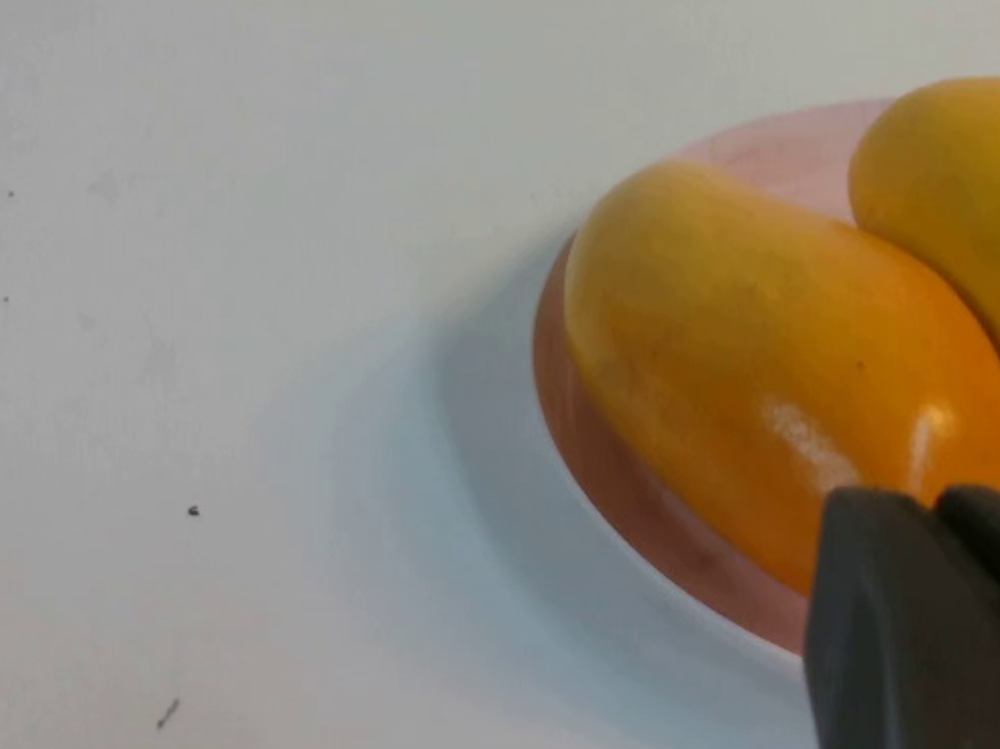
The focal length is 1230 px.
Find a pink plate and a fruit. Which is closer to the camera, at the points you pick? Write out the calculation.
Pink plate: at (795, 155), depth ~ 33.3 cm
Fruit: at (776, 359), depth ~ 22.2 cm
Compare the depths: 22.2 < 33.3
Closer: fruit
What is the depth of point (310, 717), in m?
0.243
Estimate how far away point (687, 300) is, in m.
0.237
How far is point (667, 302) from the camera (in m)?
0.240
